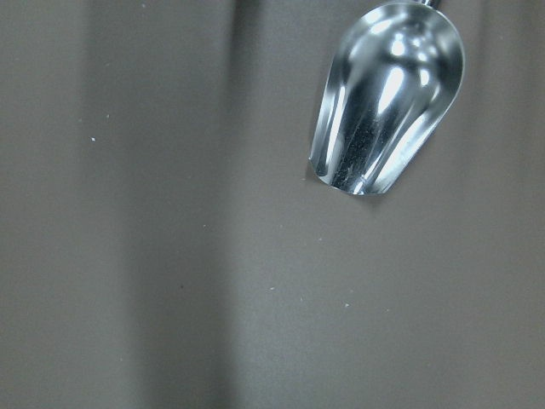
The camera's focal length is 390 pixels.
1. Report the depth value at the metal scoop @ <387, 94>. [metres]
I'd say 0.305 m.
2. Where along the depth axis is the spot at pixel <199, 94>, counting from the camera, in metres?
Roughly 0.334 m.
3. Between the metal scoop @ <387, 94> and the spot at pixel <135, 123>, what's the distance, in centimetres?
About 20.8 cm apart.
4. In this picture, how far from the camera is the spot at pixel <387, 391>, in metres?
Its depth is about 0.356 m.
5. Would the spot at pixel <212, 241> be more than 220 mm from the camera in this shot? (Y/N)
Y
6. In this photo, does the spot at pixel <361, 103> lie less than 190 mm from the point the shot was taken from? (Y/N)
N
